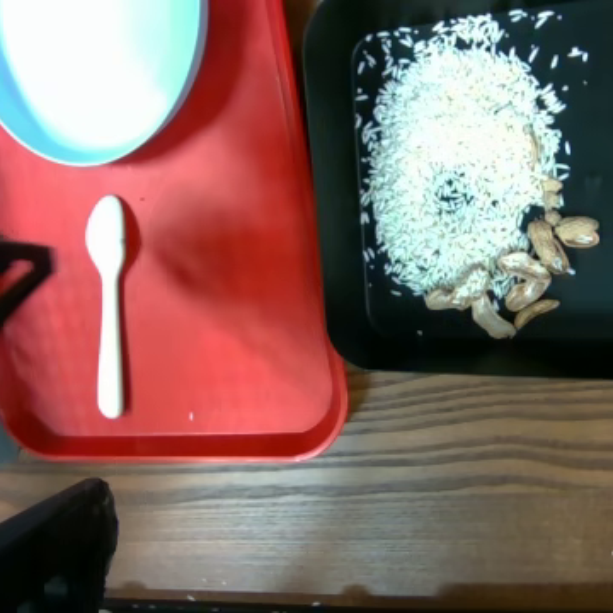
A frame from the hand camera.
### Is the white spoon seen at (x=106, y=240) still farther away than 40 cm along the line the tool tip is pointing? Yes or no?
No.

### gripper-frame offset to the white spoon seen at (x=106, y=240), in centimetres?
18.4 cm left, 4.2 cm down, 27.8 cm forward.

